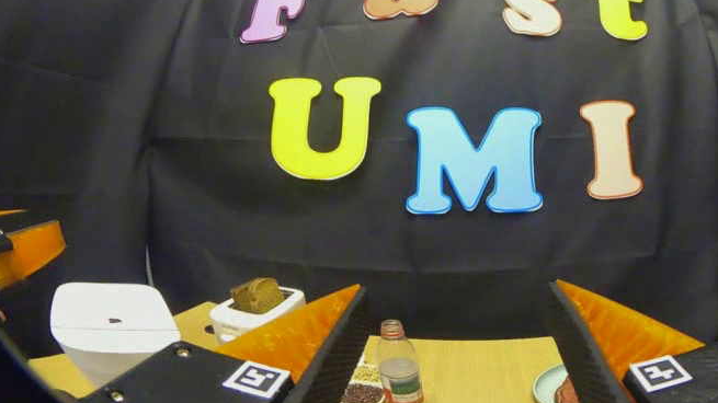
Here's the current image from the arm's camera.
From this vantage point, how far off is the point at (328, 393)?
9.6 cm
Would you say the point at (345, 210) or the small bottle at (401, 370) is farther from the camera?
the point at (345, 210)
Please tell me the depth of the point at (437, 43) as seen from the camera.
92.9 cm
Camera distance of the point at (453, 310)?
93.6 cm
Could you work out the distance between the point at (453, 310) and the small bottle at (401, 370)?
51.8 cm
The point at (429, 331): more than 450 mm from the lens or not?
yes
